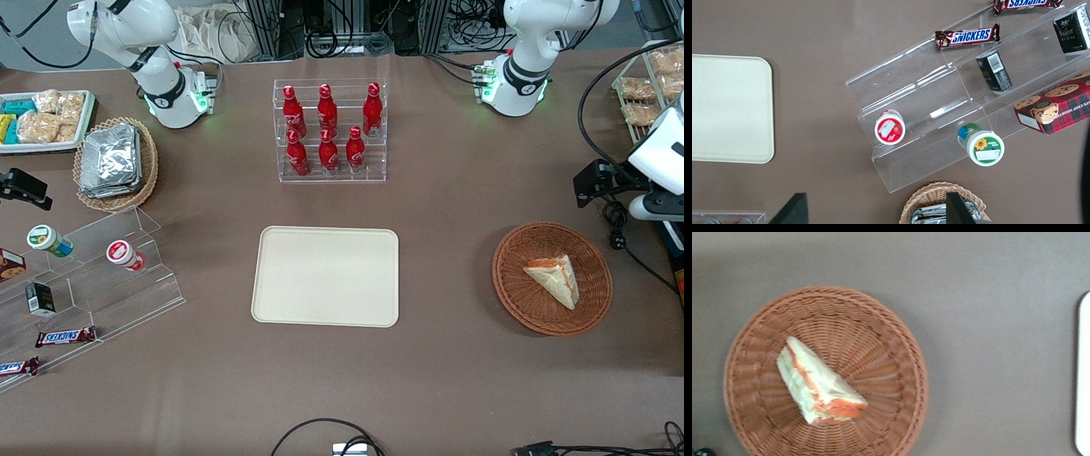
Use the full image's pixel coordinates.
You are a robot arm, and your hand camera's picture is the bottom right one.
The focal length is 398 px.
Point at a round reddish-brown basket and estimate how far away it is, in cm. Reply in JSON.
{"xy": [760, 438], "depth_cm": 59.9}
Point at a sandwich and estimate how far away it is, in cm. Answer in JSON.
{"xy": [819, 384], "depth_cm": 52.6}
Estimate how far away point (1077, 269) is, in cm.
59.1
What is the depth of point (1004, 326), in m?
0.60
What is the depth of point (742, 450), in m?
0.63
